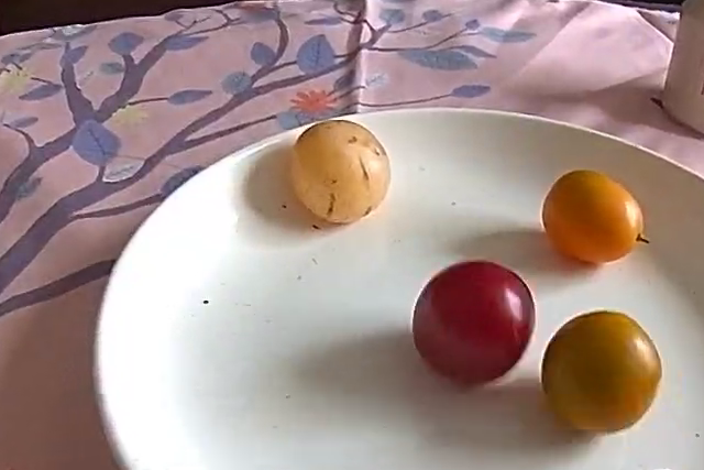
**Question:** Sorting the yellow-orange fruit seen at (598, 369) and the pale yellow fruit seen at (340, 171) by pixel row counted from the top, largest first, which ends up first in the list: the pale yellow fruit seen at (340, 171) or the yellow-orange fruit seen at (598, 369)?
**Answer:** The yellow-orange fruit.

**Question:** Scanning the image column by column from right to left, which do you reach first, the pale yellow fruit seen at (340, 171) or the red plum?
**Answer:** The red plum.

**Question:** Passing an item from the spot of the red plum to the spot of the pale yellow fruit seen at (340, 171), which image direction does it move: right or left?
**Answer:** Left.

